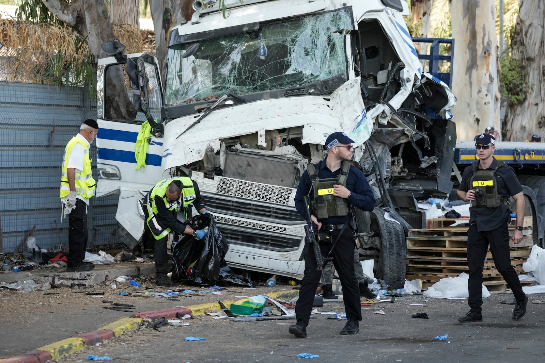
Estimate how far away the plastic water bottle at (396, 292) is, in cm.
1631.2
